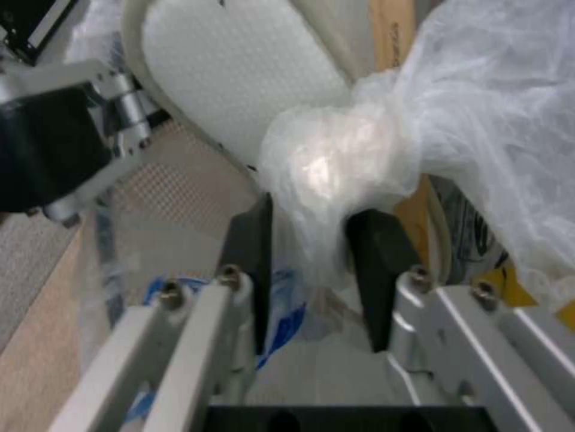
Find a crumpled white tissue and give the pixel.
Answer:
[323, 174]

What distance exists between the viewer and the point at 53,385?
562 mm

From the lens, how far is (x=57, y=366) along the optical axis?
0.573m

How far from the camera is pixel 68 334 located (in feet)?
1.943

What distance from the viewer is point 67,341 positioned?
23.12 inches

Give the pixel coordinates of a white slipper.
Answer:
(239, 72)

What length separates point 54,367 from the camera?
57.2cm
